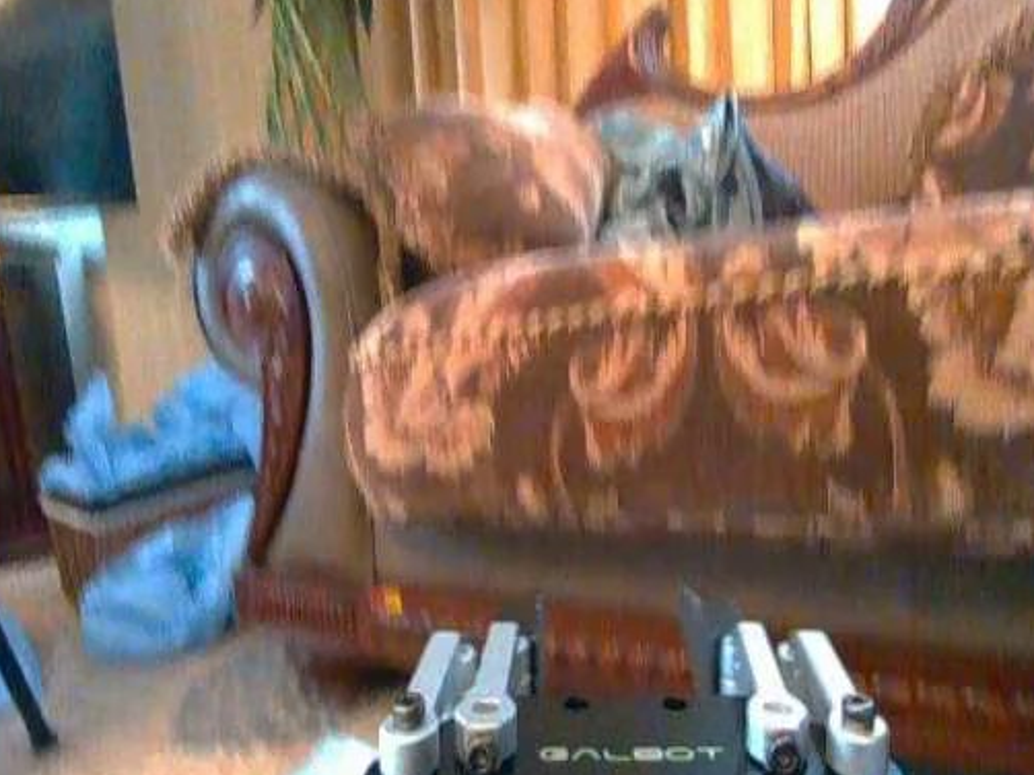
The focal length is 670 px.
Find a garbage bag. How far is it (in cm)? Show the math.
Location: (159, 600)
Endpoints: (153, 533), (195, 645)
Size in pixels = √((195 − 153)² + (645 − 533)²) = 120 px
Real size ≈ 22.2 cm
Depth = focal length × real size ÷ size in pixels = 670 × 22.2 ÷ 120 = 124.0 cm
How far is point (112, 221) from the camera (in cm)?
211.8
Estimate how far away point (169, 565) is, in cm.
125.8
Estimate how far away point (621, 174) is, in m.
1.365
